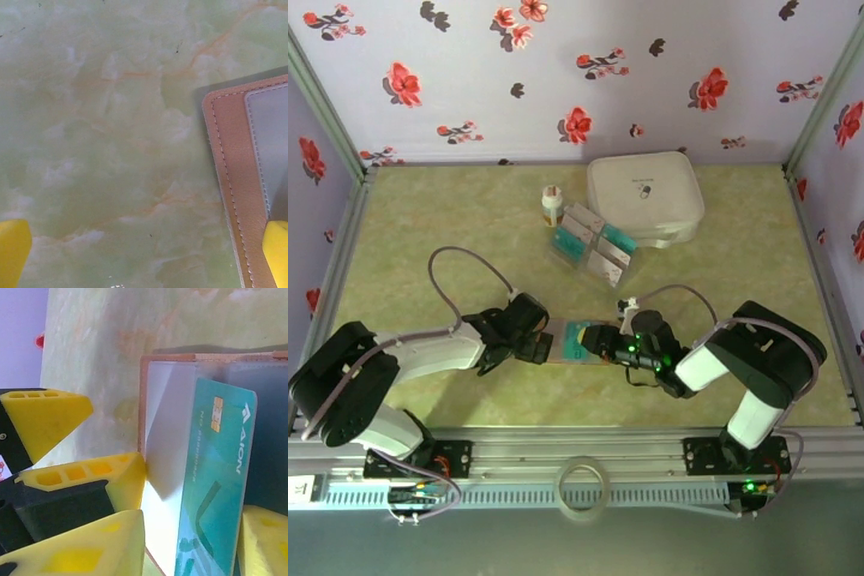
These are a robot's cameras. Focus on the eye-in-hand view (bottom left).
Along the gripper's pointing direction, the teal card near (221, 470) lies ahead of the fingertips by 0.007m.
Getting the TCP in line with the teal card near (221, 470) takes 0.009m right and 0.013m up.
